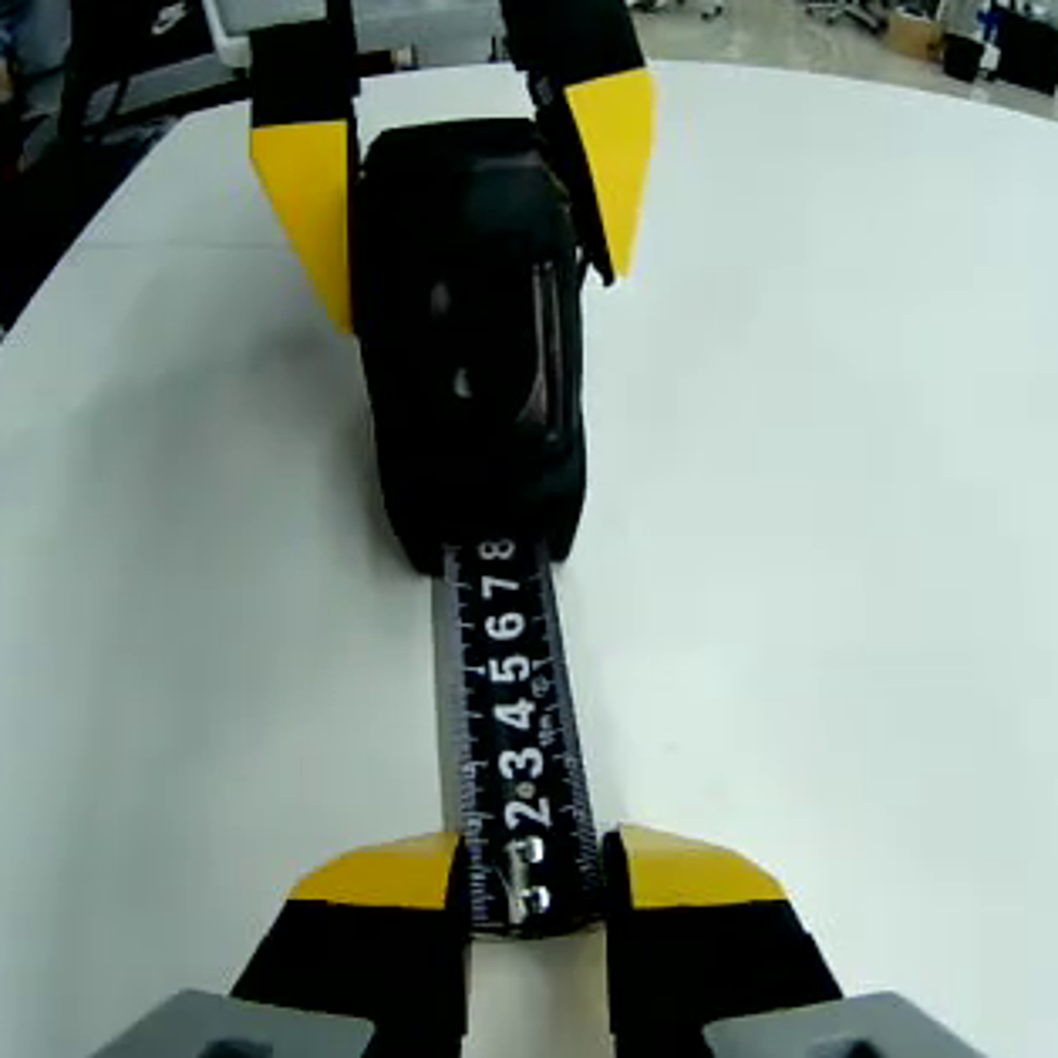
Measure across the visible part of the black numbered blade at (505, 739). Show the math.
Physical span ≈ 2.3 cm
Endpoints: (452, 746), (575, 730)
Span in the image = √((575 - 452)² + (746 - 730)²) = 124 px
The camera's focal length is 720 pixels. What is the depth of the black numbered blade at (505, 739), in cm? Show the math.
Depth = focal length × physical span / span in the image = 720 × 2.3 / 124 = 13.4 cm
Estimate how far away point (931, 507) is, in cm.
17.3
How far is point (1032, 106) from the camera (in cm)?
280.6
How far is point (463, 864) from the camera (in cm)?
9.7
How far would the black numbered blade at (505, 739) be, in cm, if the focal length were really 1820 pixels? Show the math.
Depth = focal length × physical span / span in the image = 1820 × 2.3 / 124 = 33.8 cm
